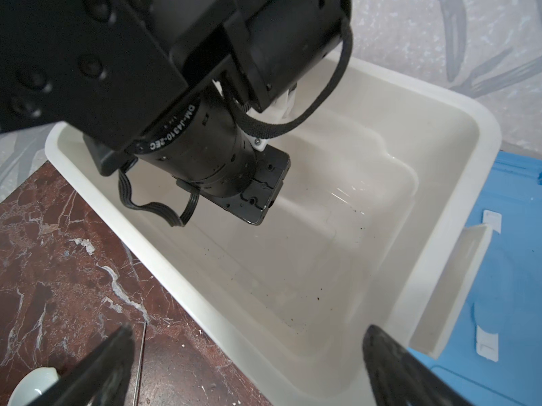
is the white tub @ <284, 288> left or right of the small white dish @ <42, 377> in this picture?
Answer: right
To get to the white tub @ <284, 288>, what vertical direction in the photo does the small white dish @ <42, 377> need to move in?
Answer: up
